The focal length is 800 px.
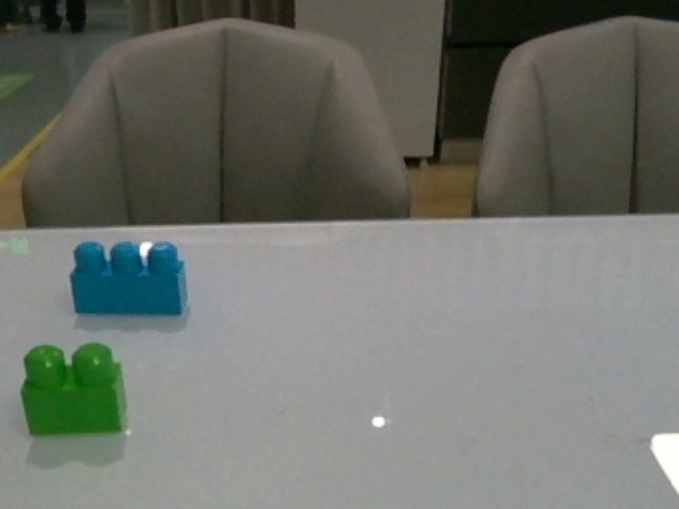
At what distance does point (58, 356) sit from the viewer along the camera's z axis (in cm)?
51.9

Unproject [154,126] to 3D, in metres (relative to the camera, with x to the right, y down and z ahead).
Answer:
(-0.243, -0.166, 1.049)

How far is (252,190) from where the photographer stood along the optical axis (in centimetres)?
106.9

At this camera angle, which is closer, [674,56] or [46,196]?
[46,196]

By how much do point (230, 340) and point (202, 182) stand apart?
18.12 inches

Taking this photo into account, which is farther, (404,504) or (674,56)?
(674,56)

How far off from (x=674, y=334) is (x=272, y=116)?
1.886 ft

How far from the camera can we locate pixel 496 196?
99.1 centimetres

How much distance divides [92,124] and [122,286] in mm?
412

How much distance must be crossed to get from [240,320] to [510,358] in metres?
0.227

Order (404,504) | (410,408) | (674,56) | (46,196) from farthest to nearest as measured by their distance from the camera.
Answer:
(674,56), (46,196), (410,408), (404,504)

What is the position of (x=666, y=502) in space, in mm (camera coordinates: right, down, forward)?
(193, 147, 478)

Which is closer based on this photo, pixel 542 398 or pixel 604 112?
pixel 542 398

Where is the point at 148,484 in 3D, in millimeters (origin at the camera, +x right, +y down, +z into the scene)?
(-120, 144, 481)

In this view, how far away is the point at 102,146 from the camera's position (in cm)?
102.2

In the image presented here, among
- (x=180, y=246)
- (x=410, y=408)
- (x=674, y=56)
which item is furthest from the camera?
(x=674, y=56)

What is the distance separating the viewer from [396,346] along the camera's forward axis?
0.650 m

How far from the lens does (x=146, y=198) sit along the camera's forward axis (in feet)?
3.471

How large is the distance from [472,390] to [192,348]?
22.4 centimetres

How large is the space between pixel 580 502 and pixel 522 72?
28.08 inches

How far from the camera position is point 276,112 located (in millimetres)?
1053

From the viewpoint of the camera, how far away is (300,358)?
628mm

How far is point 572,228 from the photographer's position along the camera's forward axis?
90.5 centimetres
